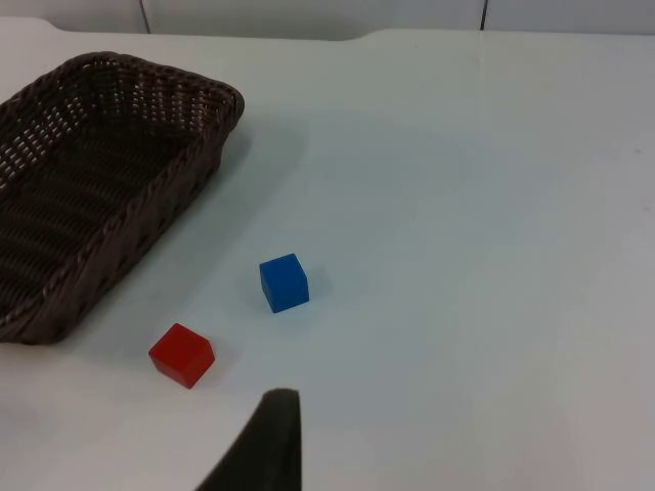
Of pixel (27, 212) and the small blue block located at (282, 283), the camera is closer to the small blue block located at (282, 283).
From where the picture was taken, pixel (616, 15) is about 68.5 cm away.
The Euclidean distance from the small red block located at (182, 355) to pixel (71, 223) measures 17.9 cm.
